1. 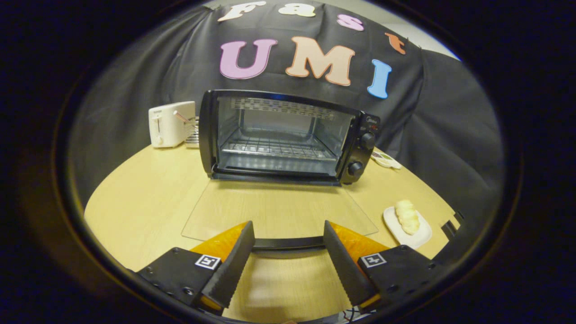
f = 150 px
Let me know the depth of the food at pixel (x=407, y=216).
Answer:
23.1 centimetres
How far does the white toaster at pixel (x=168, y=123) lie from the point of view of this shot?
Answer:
32.4 centimetres
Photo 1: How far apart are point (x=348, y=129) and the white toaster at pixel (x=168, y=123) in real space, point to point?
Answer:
50.9 centimetres
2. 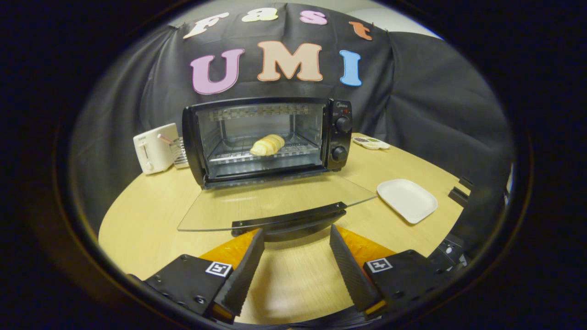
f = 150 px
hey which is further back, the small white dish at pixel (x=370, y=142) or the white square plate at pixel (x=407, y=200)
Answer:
the small white dish
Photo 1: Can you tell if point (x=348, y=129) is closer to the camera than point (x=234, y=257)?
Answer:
no
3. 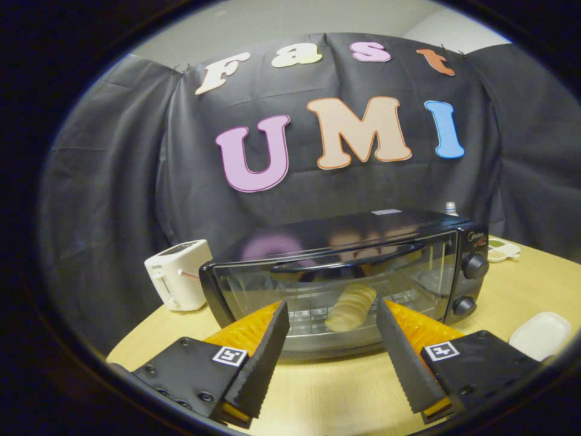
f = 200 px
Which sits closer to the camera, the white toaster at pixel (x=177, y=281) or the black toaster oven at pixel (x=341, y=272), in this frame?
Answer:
the black toaster oven
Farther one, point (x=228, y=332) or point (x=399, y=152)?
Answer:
point (x=399, y=152)
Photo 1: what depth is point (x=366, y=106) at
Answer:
70.7 centimetres
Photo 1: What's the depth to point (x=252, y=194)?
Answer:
26.0 centimetres
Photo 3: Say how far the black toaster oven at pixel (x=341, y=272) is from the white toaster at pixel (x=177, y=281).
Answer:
40.0 centimetres
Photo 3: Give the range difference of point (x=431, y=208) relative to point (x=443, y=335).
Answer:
55.4 centimetres
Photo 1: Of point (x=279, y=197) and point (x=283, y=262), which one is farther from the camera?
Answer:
point (x=279, y=197)
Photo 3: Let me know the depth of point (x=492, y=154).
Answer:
51.0 centimetres
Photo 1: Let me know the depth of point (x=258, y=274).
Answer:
12.5 centimetres
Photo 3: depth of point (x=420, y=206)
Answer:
62.1 centimetres
